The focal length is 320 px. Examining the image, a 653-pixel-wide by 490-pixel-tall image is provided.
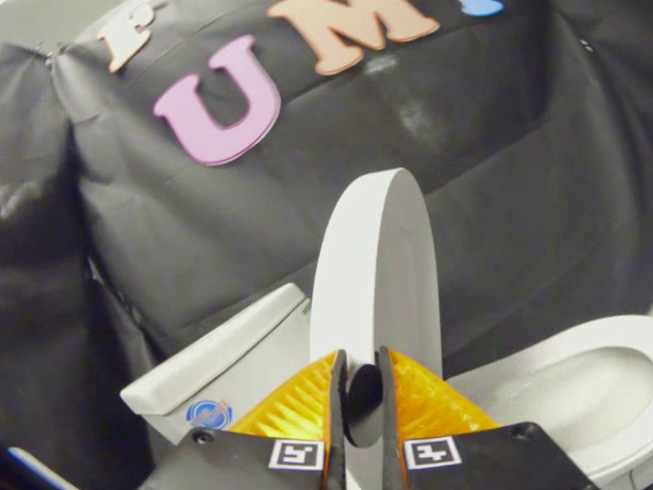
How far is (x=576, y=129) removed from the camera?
0.57 metres

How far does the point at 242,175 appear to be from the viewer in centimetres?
67.0

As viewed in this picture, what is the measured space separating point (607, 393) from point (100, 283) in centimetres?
101.8

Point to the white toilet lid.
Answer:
(376, 267)

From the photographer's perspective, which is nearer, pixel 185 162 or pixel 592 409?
pixel 592 409

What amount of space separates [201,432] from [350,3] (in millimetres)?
861

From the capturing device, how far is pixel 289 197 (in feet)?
2.19

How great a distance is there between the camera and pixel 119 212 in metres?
0.69

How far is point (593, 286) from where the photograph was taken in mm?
584

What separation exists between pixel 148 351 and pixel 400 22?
1.04m

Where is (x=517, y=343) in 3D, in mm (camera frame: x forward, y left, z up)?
(623, -445, -280)

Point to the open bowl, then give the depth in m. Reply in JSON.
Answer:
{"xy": [593, 392], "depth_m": 0.279}

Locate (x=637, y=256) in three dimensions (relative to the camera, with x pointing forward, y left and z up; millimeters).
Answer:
(550, -840, -52)

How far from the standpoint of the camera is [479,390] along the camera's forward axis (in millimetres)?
388

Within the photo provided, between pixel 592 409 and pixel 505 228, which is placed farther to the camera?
pixel 505 228

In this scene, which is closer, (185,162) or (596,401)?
(596,401)

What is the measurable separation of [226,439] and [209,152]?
70.6 cm

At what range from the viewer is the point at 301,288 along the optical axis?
2.259ft

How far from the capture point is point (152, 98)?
644 millimetres
